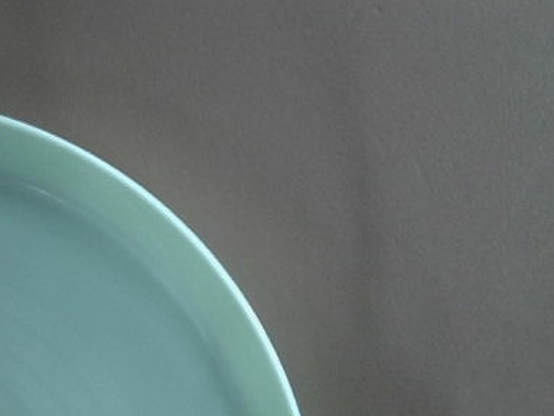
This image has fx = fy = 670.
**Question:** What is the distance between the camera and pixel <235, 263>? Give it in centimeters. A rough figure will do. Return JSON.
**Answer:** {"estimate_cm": 16}

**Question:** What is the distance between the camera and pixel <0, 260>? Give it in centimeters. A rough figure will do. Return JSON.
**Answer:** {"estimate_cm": 15}

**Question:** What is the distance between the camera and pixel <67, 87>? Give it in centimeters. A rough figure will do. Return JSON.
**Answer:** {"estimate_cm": 16}

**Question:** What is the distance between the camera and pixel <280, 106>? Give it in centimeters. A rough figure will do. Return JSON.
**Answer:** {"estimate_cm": 16}

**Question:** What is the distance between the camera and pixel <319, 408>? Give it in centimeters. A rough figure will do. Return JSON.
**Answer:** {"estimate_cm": 16}

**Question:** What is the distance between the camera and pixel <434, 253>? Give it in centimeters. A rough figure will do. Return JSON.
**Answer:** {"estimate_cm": 16}

